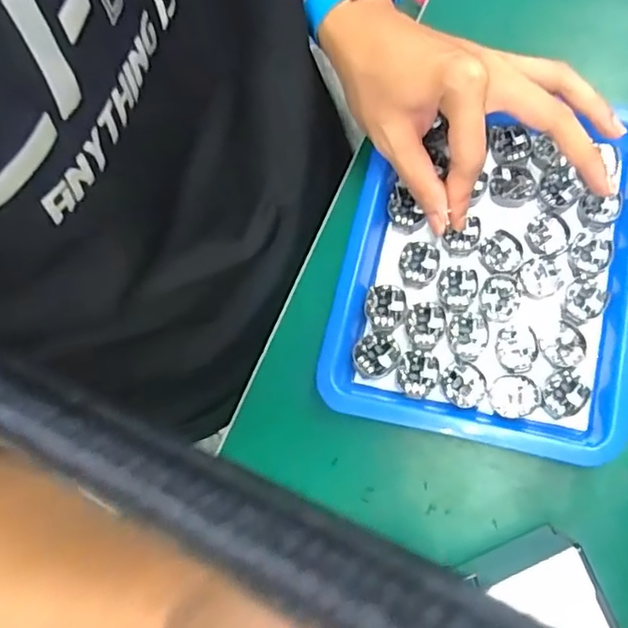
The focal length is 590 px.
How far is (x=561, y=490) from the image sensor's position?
12.79 inches

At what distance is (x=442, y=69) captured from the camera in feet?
0.974

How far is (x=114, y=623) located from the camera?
223mm

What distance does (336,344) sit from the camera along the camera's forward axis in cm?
34.4

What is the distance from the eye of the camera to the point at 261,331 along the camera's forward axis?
376 millimetres

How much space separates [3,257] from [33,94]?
0.060 m

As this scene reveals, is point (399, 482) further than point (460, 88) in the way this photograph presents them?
Yes

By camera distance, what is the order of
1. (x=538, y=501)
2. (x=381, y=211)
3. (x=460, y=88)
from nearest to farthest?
(x=460, y=88)
(x=538, y=501)
(x=381, y=211)

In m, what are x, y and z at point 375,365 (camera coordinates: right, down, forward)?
(0.039, 0.030, 0.353)

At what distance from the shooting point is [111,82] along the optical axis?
0.221 metres

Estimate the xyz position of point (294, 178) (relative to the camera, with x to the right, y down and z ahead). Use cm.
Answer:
(-0.9, -7.8, 34.2)

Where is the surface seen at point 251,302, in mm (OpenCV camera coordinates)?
(-34, -8, 368)

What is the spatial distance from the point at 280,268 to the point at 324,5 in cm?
15.8

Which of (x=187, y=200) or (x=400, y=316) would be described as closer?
(x=187, y=200)

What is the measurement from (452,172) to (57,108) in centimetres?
19.9

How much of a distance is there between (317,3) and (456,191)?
137mm

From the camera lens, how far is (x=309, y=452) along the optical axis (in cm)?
36.1

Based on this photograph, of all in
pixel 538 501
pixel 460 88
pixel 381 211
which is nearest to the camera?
pixel 460 88

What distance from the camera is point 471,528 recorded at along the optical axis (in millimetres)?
331

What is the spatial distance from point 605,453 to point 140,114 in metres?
0.272

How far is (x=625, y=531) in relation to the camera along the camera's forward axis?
310 mm

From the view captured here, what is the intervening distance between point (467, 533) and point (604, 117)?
0.252m

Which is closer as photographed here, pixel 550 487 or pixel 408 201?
pixel 550 487
